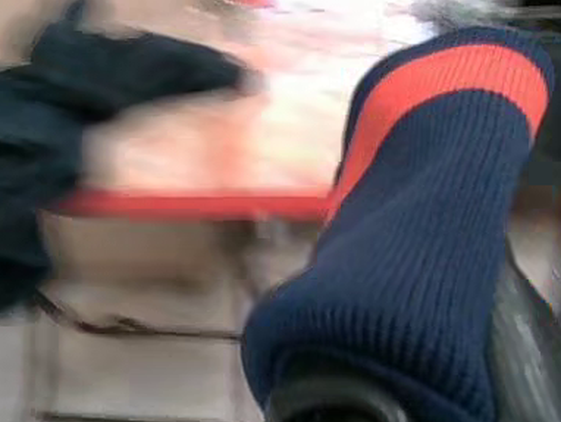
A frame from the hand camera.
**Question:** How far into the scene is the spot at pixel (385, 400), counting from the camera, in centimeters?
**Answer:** 7.2 centimeters.

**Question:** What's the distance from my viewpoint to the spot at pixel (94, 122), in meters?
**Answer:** 0.553 meters.

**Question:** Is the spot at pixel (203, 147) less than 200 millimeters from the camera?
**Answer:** No.

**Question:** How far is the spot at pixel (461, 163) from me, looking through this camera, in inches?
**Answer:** 2.8 inches.

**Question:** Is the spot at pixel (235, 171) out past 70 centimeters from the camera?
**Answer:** No.

